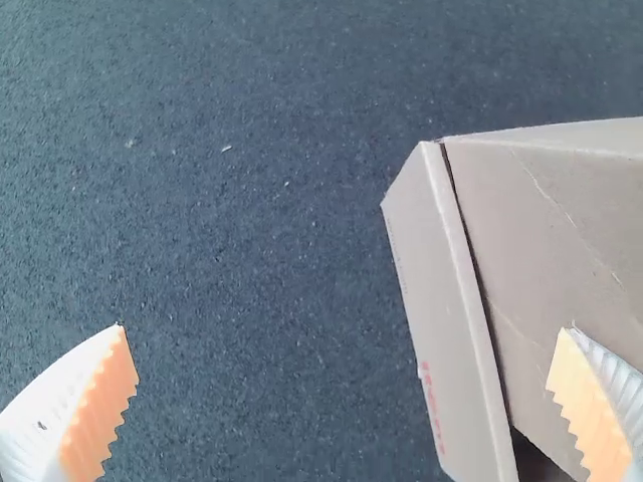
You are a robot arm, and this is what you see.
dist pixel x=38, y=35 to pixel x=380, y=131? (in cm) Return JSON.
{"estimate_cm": 20.8}
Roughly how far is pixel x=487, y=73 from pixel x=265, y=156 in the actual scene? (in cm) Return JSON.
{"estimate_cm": 12.3}
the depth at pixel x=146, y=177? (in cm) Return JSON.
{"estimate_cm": 24.2}
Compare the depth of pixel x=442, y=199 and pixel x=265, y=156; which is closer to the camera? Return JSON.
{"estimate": "pixel x=442, y=199"}
